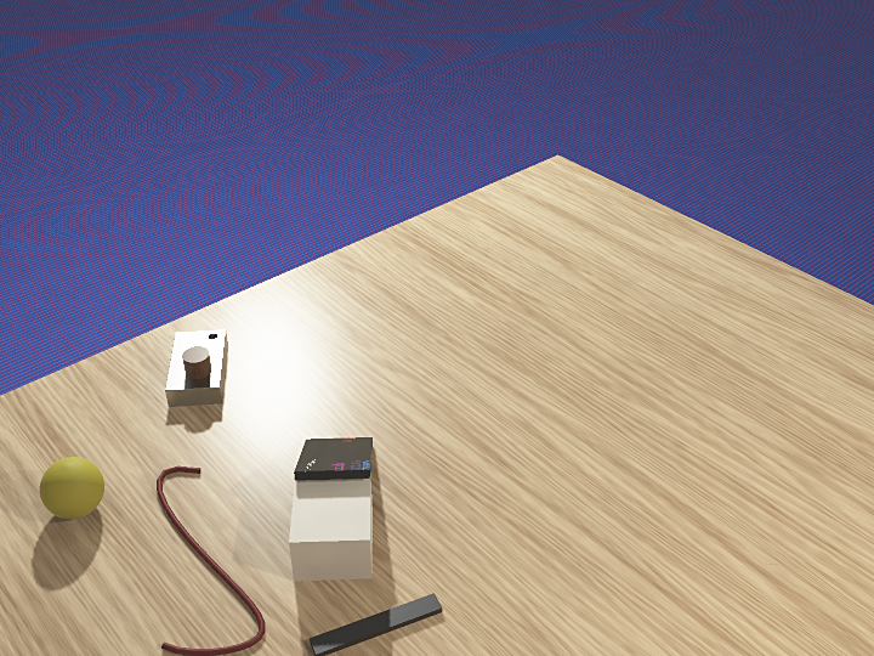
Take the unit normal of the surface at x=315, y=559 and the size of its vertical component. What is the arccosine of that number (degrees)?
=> 90
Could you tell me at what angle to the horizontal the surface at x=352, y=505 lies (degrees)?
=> 0
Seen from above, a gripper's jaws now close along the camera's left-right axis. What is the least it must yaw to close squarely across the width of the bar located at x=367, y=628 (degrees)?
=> 66
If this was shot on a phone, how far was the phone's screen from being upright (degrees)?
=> 37
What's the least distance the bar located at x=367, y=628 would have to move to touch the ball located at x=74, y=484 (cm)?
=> 23
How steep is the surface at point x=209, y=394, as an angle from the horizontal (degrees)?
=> 88
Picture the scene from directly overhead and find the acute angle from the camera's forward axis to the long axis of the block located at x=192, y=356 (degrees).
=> 6
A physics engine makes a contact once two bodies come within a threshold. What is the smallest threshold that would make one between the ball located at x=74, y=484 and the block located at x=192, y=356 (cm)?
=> 12
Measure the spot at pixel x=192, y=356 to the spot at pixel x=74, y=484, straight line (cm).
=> 19
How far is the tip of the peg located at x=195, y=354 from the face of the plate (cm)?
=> 2
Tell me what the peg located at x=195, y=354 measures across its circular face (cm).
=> 3
